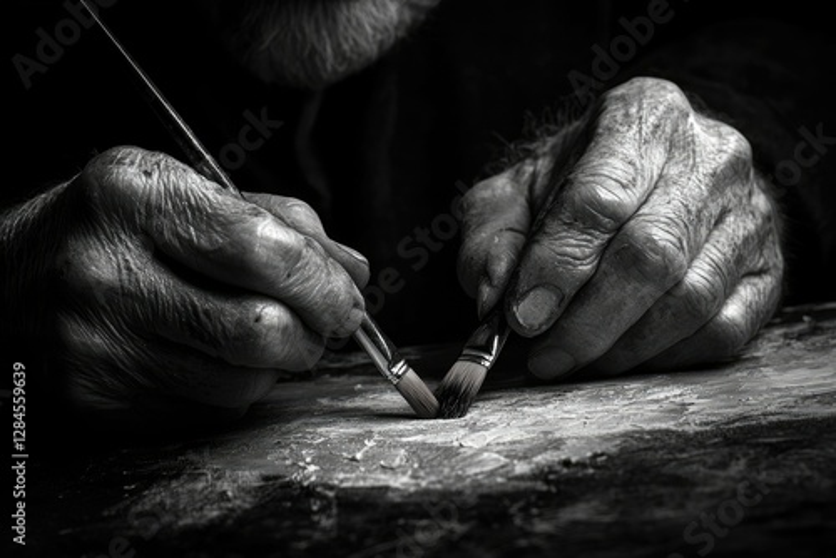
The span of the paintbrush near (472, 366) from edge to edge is 1.0 centimeters.
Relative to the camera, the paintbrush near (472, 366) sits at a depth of 42.0 centimeters.
